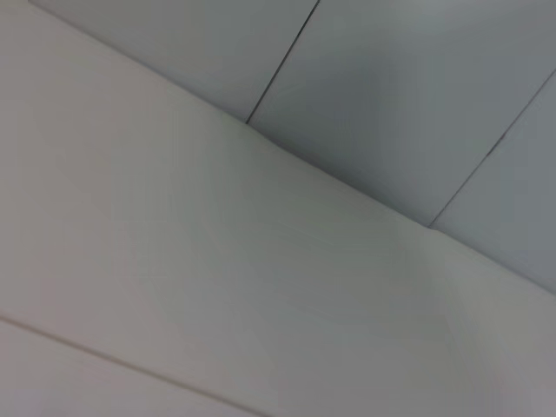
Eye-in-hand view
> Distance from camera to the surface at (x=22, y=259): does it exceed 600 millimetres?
No
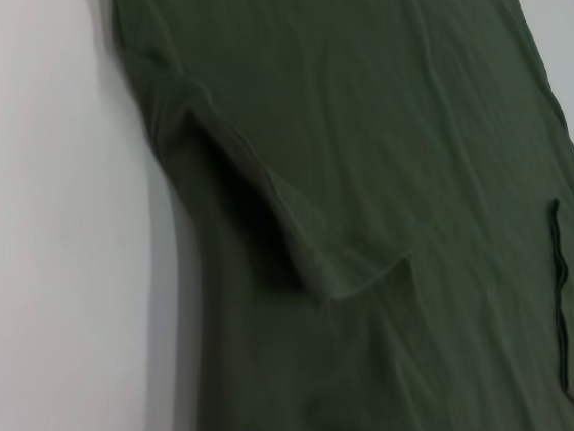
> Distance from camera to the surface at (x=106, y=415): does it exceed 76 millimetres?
Yes
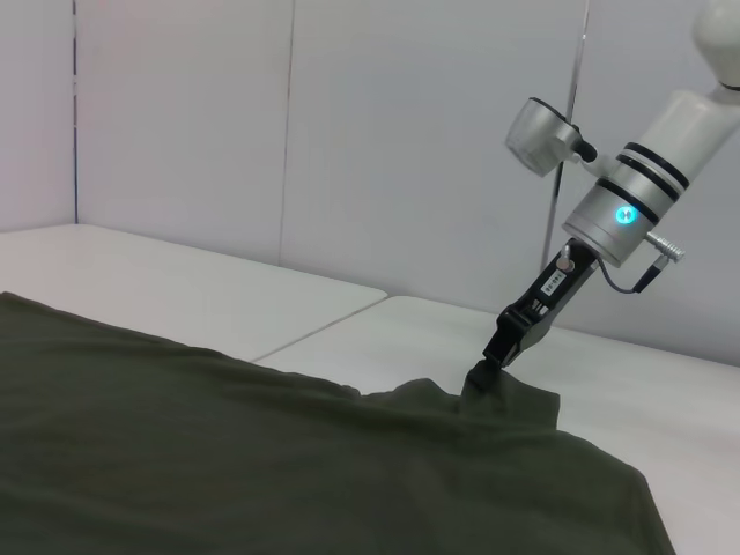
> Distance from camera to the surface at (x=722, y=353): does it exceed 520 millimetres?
Yes
